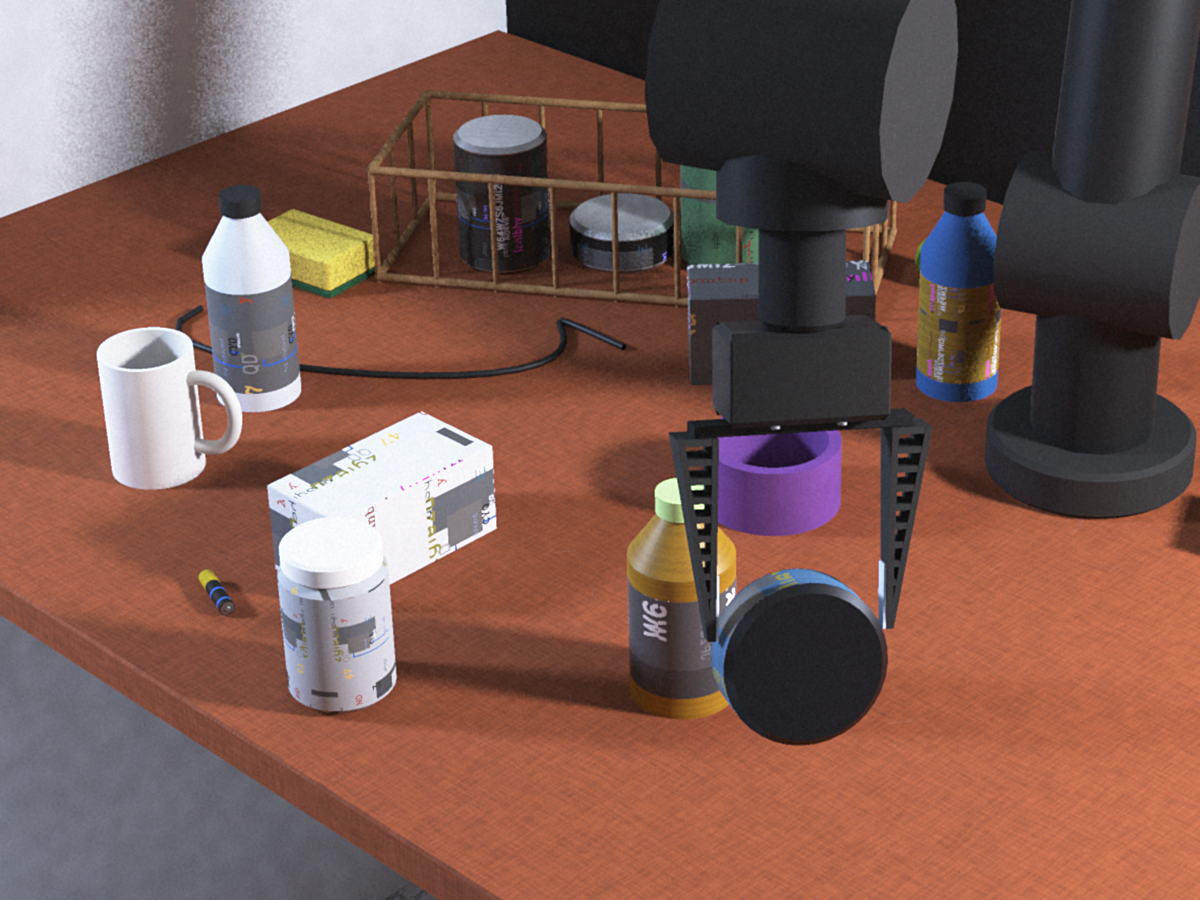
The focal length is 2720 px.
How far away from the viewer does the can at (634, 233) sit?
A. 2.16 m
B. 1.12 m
A. 2.16 m
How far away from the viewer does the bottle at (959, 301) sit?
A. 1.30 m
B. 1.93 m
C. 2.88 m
B. 1.93 m
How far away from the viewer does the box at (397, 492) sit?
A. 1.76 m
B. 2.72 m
A. 1.76 m
